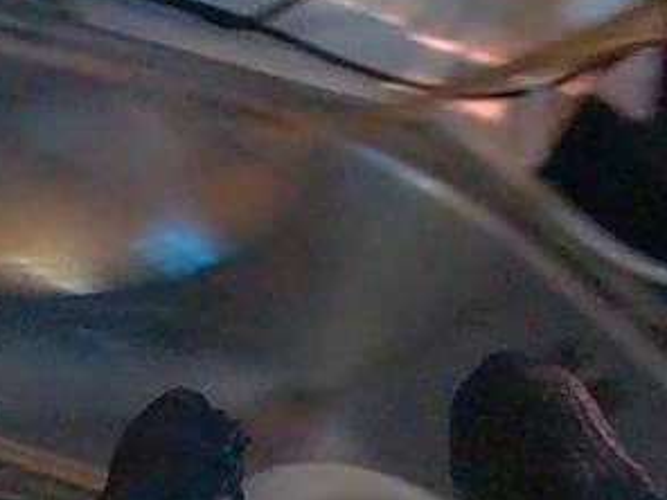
**Question:** The point at (546, 318) or the point at (285, 34): which one is nearer the camera? Format: JSON
**Answer:** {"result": "point at (546, 318)"}

**Question:** How far does the camera sit from the point at (368, 422)? Use centimeters. Format: JSON
**Answer:** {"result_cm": 52.5}

**Question:** From the point at (285, 34), how far is the point at (368, 422)? Use centimeters. Format: JSON
**Answer:** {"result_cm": 23.8}

**Question:** Checking: how far is the point at (627, 115) from my camera right now? Use centimeters. Format: JSON
**Answer:** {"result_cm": 53.7}

**Question:** which is deeper the point at (111, 52) or the point at (393, 100)
Format: JSON
**Answer:** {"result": "point at (393, 100)"}

